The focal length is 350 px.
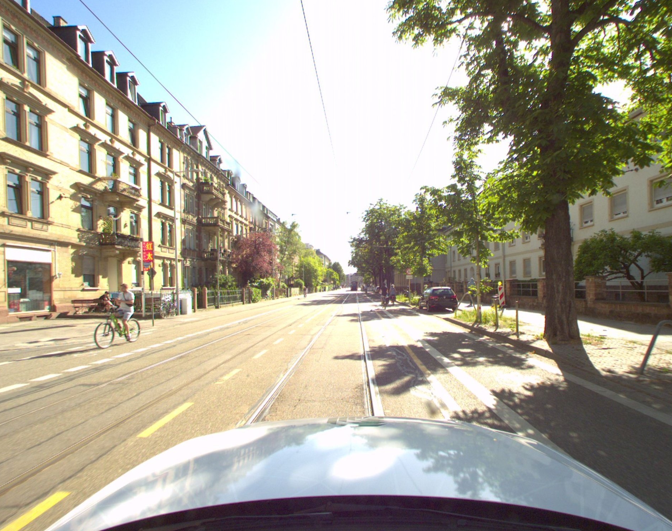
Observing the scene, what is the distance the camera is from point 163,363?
6.98 m

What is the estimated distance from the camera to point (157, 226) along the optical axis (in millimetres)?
30358

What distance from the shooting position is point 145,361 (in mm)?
7404

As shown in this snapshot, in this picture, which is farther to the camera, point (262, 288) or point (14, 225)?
point (262, 288)

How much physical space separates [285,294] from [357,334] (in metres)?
43.1

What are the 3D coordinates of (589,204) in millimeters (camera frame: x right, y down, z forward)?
(16513, -3879, 22059)

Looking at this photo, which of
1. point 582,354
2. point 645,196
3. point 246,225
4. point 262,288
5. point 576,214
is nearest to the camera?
point 582,354

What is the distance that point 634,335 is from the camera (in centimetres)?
814

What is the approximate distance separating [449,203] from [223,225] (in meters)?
31.4

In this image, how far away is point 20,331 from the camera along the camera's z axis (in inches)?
528

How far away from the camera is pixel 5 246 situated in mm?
17371

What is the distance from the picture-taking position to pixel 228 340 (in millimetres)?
9920

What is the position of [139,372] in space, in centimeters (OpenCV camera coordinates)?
(-353, 192, 629)

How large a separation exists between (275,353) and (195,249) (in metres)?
32.7

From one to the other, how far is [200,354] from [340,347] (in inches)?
126

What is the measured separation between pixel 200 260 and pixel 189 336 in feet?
95.6

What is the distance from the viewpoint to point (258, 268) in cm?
4178

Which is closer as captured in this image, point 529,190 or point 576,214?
point 529,190

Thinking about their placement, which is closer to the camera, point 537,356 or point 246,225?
point 537,356

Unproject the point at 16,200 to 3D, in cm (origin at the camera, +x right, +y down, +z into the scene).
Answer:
(-1887, -372, 2155)

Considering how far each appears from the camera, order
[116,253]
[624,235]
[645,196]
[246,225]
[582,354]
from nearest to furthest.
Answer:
1. [582,354]
2. [624,235]
3. [645,196]
4. [116,253]
5. [246,225]

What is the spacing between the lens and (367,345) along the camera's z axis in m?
8.50

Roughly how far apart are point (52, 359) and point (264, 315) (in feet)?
36.8
